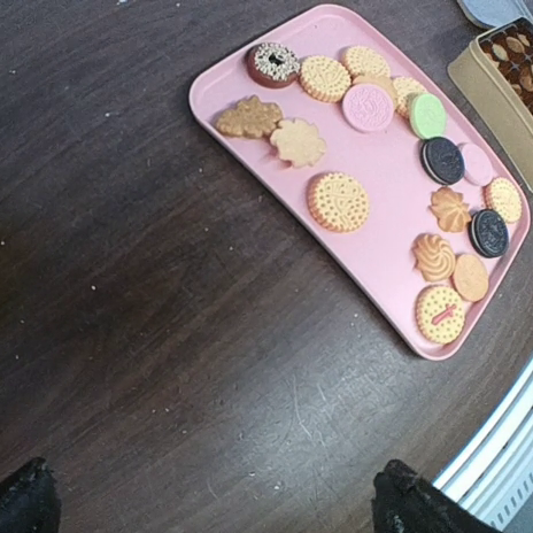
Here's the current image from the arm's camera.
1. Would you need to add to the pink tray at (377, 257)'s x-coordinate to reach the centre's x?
no
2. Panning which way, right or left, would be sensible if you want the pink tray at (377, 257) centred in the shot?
right
